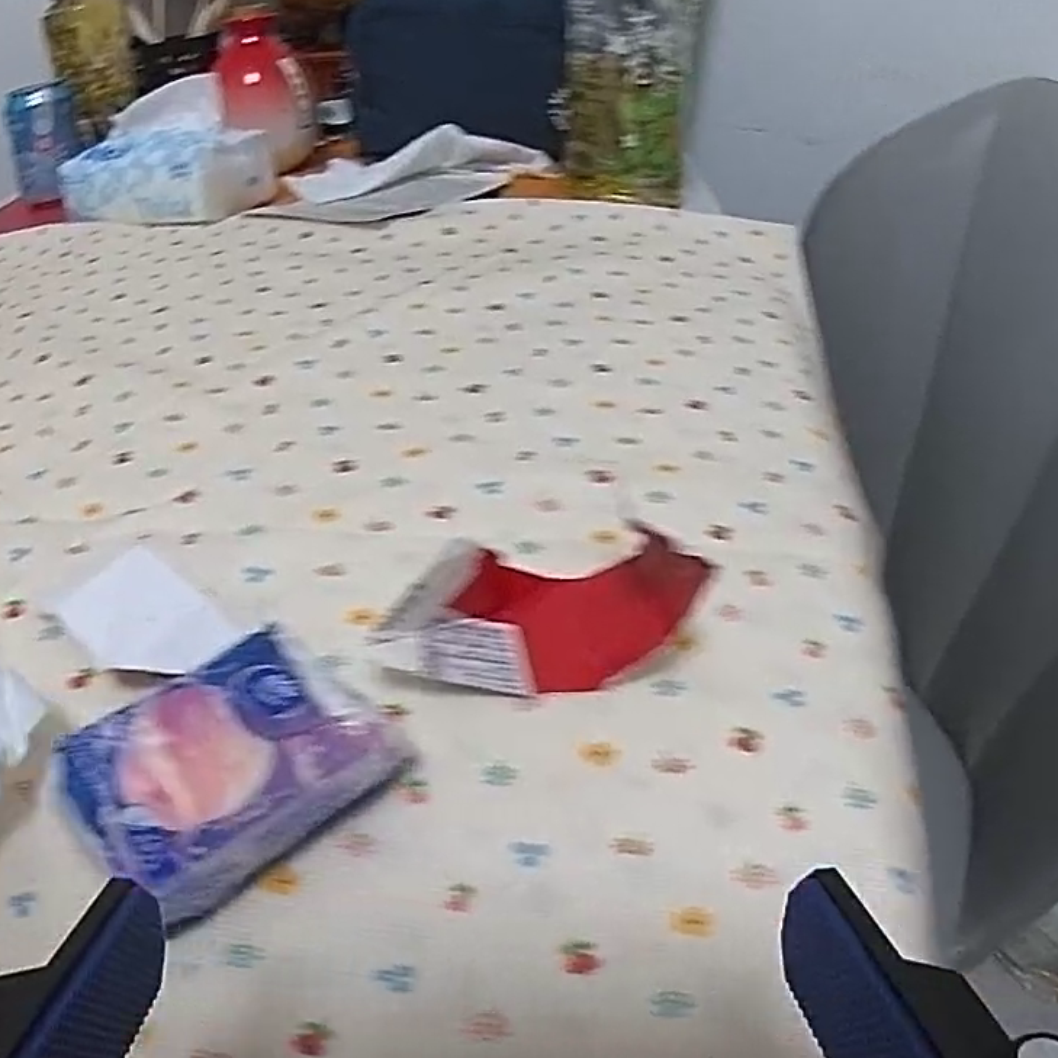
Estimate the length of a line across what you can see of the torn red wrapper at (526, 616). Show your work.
Real size ≈ 8.3 cm
Edge pixels: (375, 631), (696, 600)
Size in the image = √((696 - 375)² + (631 - 600)²) = 322 px
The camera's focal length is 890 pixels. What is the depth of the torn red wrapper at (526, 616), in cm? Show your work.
Distance from the camera = focal length · real size / size in the image = 890 · 8.3 / 322 = 22.9 cm
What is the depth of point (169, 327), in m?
0.423
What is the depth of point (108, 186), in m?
0.543
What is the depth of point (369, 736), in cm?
19.5
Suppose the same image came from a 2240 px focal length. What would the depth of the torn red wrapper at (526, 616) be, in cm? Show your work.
Distance from the camera = focal length · real size / size in the image = 2240 · 8.3 / 322 = 57.7 cm
